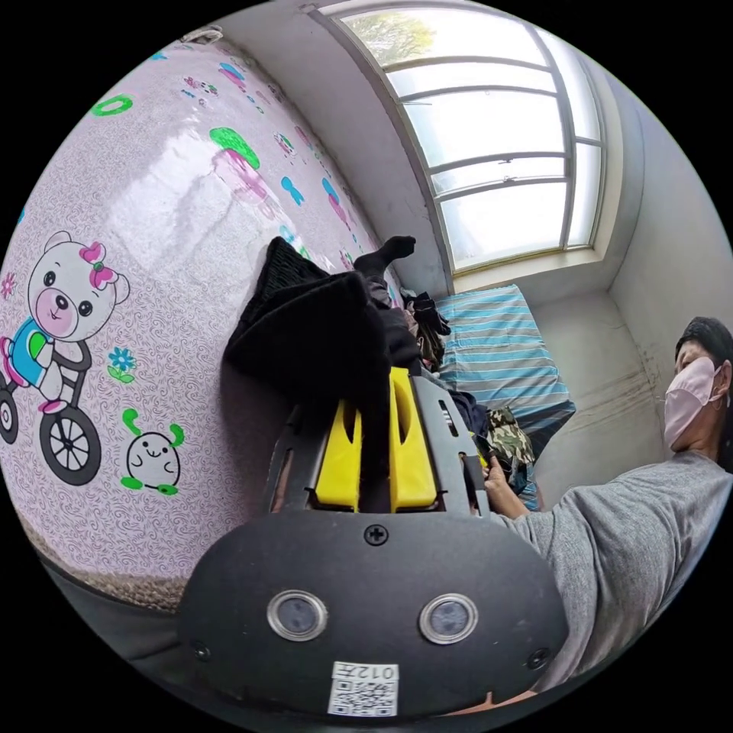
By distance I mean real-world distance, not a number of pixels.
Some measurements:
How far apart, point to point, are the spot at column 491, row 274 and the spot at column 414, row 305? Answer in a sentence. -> In the real scene, the spot at column 491, row 274 and the spot at column 414, row 305 are separated by 3.2 ft, point to point.
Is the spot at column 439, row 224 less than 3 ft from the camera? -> no
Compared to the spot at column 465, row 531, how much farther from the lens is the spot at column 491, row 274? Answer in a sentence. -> With the spot at column 465, row 531 set to zero depth, the spot at column 491, row 274 sits at 6.1 ft.
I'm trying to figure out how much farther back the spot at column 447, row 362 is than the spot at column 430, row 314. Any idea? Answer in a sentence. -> Seen from the camera, the spot at column 447, row 362 lies further off than the spot at column 430, row 314 by about 1.2 ft.
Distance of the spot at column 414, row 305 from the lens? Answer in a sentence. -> The spot at column 414, row 305 lies at roughly 6.1 ft from the camera.
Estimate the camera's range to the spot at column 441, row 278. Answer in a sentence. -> The distance from the camera to the spot at column 441, row 278 is 6.6 ft.
